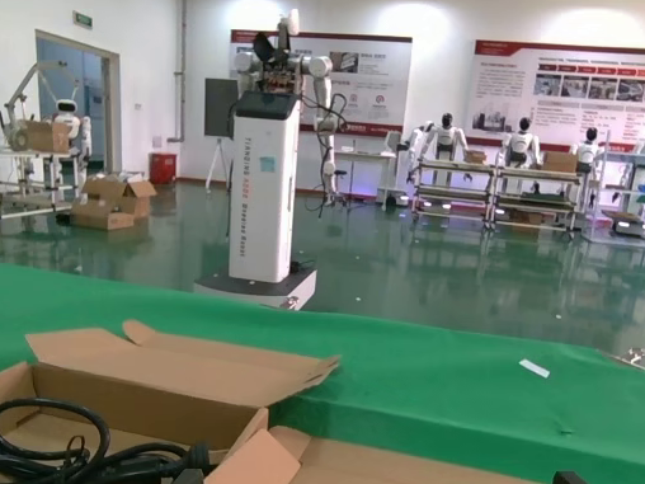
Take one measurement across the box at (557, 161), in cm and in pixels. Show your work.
Physical span ≈ 36.1 cm
Edge pixels: (544, 160), (577, 164)
Span in the image = √((577 − 544)² + (164 − 160)²) = 33 px
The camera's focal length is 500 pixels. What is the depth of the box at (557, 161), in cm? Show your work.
Depth = focal length × physical span ÷ span in the image = 500 × 36.1 ÷ 33 = 547.0 cm
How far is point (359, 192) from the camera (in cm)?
646.8
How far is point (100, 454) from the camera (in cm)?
37.4
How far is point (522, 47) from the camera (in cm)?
592.4
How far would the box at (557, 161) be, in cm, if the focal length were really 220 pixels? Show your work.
Depth = focal length × physical span ÷ span in the image = 220 × 36.1 ÷ 33 = 240.7 cm
